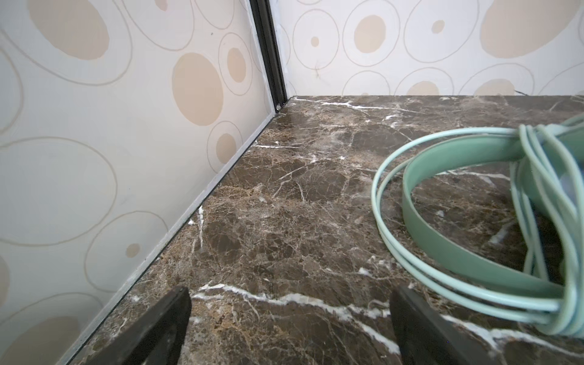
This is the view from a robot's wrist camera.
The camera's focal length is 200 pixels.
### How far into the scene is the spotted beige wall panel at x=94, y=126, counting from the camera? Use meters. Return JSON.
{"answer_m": 0.228}

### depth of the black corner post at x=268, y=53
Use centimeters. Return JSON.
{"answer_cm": 46.5}

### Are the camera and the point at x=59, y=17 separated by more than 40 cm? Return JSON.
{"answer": false}

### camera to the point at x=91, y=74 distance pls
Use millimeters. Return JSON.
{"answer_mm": 220}

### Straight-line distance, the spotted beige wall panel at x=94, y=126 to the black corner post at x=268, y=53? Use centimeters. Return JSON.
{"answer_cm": 36.2}

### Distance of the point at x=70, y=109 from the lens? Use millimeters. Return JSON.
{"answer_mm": 209}

